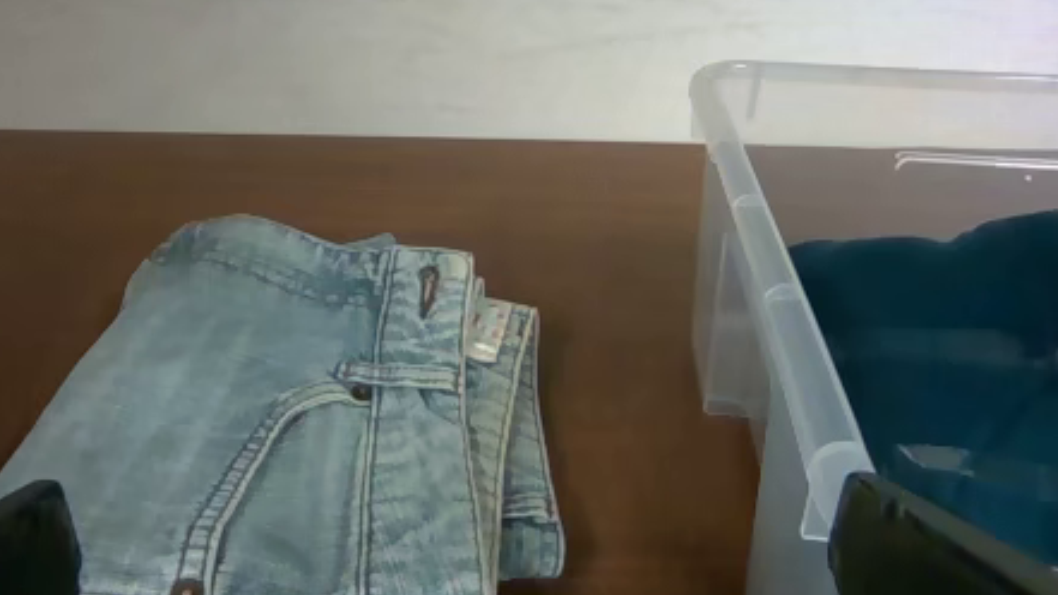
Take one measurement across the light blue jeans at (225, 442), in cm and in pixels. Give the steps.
Physical size ≈ 19.7 cm
Edges: (25, 442), (543, 442)
Size in the image = 543 - 25 = 518 px
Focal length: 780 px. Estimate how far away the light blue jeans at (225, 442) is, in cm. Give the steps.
Distance from the camera = focal length × physical size / size in the image = 780 × 19.7 / 518 = 29.7 cm
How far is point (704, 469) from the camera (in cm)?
32.8
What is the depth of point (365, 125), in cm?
63.9
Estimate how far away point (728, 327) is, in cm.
32.9
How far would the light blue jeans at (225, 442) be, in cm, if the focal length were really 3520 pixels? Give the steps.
Distance from the camera = focal length × physical size / size in the image = 3520 × 19.7 / 518 = 133.9 cm
